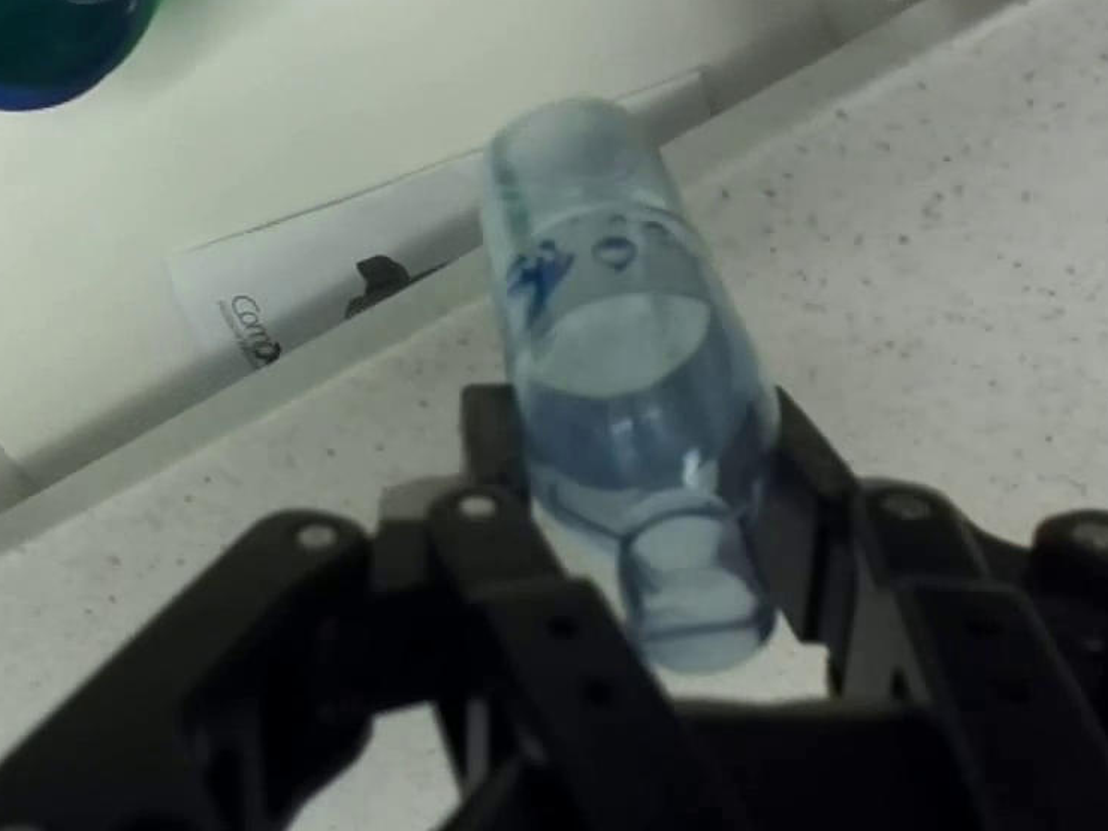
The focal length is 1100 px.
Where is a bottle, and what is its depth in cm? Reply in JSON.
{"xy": [613, 304], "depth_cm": 15.7}
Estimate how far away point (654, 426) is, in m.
0.143
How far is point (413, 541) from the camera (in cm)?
12.8
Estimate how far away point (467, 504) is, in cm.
12.8
